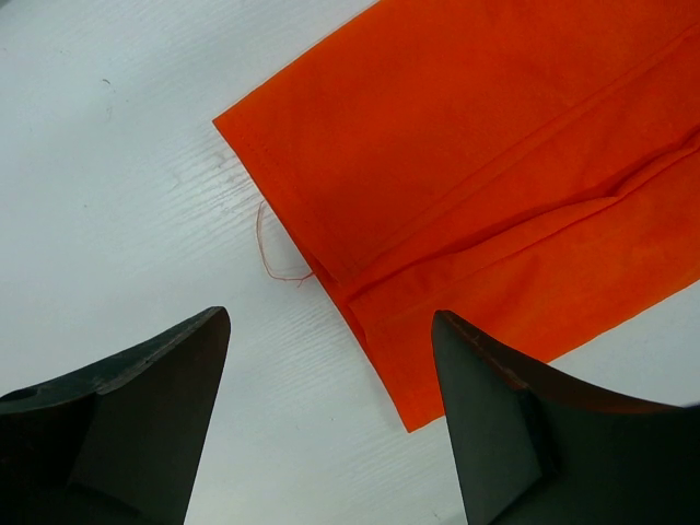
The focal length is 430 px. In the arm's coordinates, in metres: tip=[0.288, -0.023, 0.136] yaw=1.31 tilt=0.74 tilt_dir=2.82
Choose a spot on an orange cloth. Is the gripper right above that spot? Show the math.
Orange cloth: pixel (482, 159)
Spot straight below the gripper: (327, 271)
Gap right in the picture ≈ 0.092 m
Gap up in the picture ≈ 0.067 m
Picture right, in the arm's axes = (cos(yaw), sin(yaw)) = (cos(1.31), sin(1.31)) = (0.258, 0.966)
Picture up, in the arm's axes = (-sin(yaw), cos(yaw)) = (-0.966, 0.258)
Move = gap right × picture right + gap up × picture up = 0.092 × (0.258, 0.966) + 0.067 × (-0.966, 0.258) = (-0.041, 0.106) m
Goal = tip + move = (0.288, -0.023) + (-0.041, 0.106) = (0.247, 0.083) m
Length of the move = √((-0.041)² + 0.106²) = 0.114 m
Lined up (within 0.02 m)? 0.114 ≥ 0.02, so no
